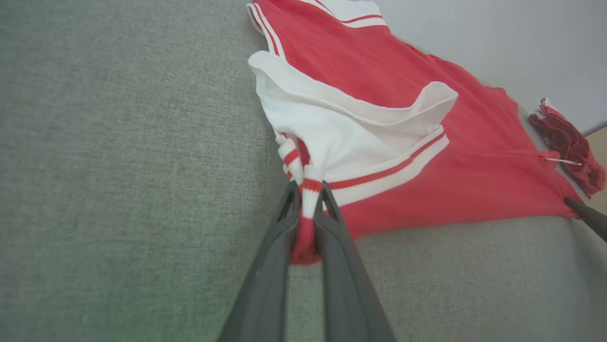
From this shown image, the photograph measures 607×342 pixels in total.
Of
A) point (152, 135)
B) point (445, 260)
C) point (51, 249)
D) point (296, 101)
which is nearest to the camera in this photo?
point (51, 249)

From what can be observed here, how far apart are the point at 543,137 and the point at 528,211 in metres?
0.319

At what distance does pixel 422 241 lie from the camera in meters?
0.160

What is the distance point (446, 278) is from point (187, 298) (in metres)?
0.164

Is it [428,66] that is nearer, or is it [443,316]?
[443,316]

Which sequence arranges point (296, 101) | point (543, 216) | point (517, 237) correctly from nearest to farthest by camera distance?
point (296, 101), point (517, 237), point (543, 216)

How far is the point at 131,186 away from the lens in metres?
0.103

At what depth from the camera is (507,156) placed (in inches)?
9.55

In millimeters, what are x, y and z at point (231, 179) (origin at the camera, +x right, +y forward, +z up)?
(-39, 122, 1)

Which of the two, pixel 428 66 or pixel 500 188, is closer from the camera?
pixel 500 188

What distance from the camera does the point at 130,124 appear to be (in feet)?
0.372

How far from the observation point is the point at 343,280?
0.207 ft

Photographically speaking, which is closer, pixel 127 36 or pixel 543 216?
pixel 127 36

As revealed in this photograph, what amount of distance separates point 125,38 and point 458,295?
27.6cm

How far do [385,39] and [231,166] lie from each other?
0.809 feet

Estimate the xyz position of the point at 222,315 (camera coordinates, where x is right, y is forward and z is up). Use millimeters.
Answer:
(-36, 100, -59)

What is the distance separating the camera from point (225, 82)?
0.147 meters

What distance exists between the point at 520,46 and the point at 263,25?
2.467 feet

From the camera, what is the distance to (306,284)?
4.67 inches

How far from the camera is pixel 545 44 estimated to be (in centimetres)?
56.6

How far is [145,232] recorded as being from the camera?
0.324 ft

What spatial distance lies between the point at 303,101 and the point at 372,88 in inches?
3.62

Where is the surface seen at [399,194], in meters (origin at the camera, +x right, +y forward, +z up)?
(0.064, 0.153, -0.009)
